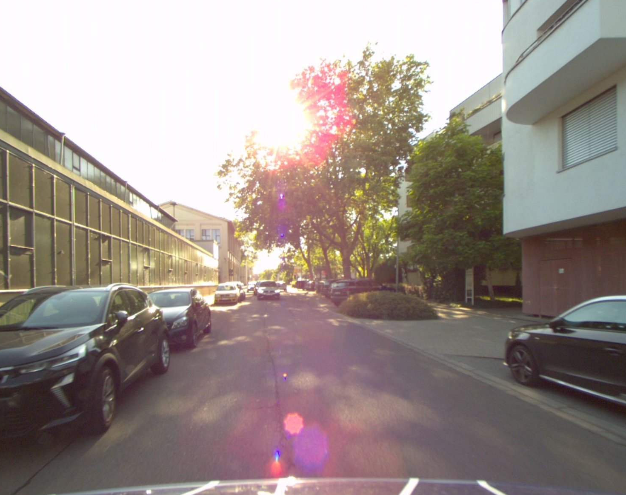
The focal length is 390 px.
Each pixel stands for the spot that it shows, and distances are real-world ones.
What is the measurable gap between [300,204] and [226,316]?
13169 mm

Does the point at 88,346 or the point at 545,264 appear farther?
the point at 545,264

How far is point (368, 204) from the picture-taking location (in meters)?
36.1

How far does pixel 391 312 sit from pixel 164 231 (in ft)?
44.4

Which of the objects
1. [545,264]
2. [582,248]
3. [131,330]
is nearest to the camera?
[131,330]

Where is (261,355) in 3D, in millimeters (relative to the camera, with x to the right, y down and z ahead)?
(-1180, 2392, 8343)

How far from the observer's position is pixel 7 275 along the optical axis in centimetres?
799

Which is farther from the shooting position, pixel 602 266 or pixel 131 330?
pixel 602 266

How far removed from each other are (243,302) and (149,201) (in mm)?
16357

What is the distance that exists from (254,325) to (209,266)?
27.6m

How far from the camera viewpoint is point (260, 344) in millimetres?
9794

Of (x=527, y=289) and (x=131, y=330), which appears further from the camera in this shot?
(x=527, y=289)

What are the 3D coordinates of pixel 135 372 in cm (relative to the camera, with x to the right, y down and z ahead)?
(-239, 166, 484)

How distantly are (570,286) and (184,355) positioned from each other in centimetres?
1230

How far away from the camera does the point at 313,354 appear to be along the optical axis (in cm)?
877

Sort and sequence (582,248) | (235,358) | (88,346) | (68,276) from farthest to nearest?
(582,248)
(68,276)
(235,358)
(88,346)

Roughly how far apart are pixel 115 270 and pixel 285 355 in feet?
30.7

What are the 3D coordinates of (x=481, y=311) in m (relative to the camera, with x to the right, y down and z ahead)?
(7.89, 3.09, 18.90)

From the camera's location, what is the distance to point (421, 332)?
41.6 ft

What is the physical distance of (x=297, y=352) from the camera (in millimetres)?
8914

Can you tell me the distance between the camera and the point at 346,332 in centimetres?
1265

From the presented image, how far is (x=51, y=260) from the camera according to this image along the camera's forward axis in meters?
9.83

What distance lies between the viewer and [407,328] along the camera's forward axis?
46.0 ft
